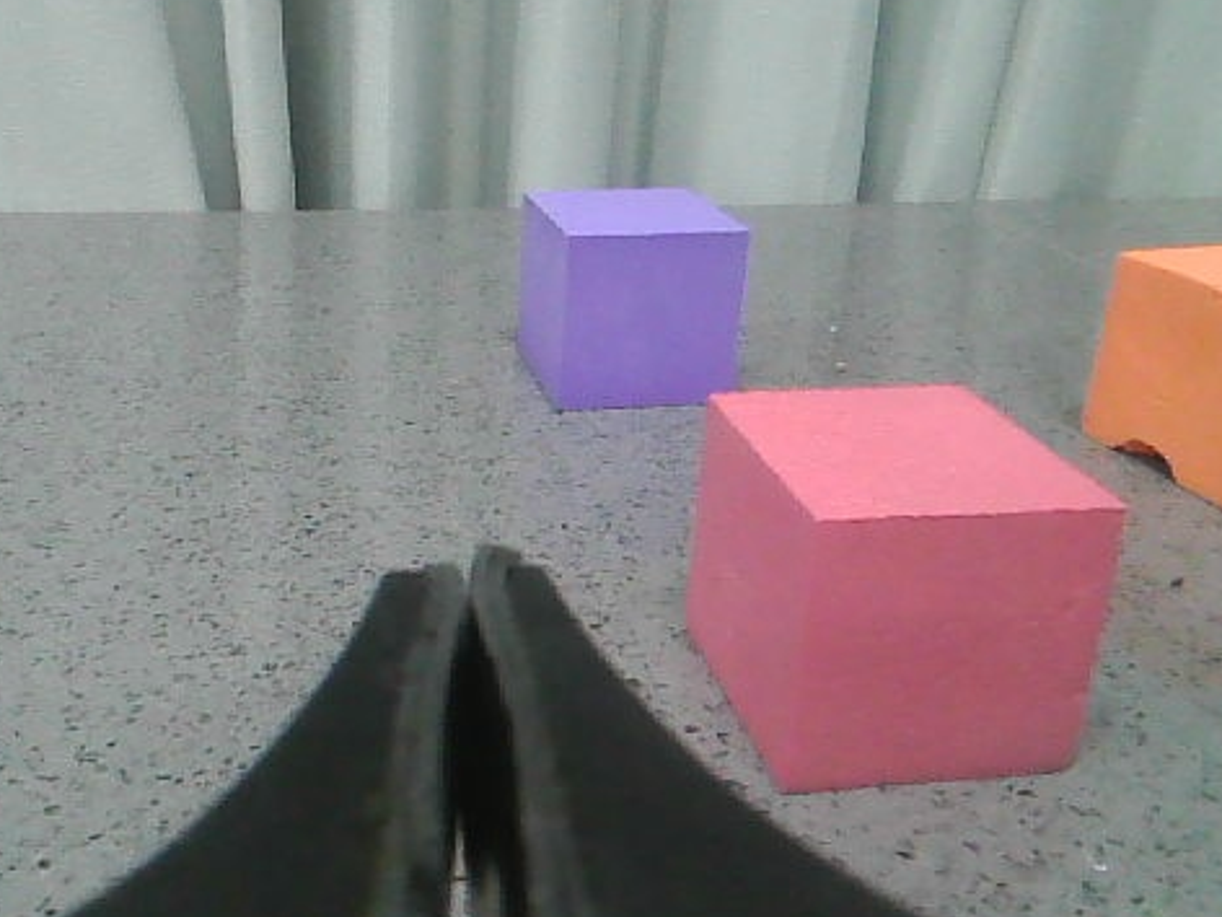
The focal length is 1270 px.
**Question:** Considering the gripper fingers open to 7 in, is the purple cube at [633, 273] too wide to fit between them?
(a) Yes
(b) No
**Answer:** b

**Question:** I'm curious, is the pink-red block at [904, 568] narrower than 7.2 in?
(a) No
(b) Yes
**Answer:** b

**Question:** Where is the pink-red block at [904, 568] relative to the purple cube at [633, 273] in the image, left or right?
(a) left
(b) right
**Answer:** b

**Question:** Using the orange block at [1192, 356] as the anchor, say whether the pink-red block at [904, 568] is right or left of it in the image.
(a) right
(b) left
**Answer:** b

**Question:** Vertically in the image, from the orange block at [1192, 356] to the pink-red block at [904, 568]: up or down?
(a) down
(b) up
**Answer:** a

